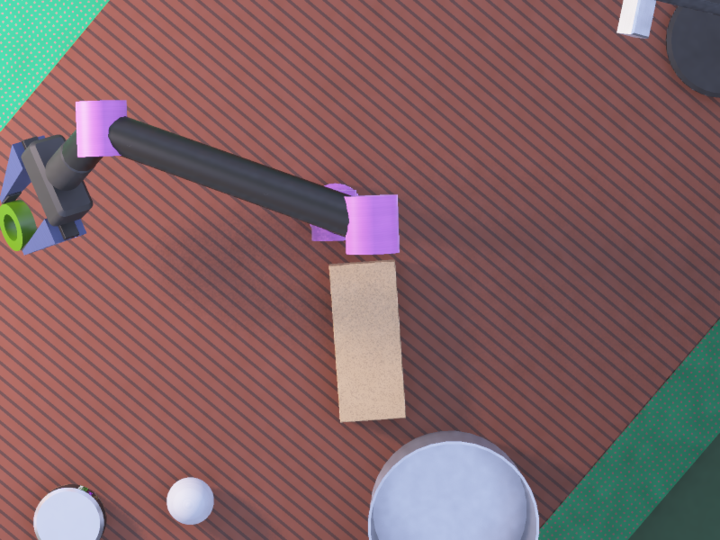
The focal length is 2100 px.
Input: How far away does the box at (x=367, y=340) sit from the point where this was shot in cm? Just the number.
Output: 251
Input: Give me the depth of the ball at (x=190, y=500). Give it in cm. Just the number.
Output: 250
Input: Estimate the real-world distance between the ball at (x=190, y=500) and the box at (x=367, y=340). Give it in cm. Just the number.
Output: 29
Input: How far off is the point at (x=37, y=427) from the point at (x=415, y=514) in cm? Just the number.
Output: 47
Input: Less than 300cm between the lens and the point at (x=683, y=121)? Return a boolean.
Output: true
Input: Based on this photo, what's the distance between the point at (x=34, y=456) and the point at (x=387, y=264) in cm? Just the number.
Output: 49
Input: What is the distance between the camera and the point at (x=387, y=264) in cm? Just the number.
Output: 250
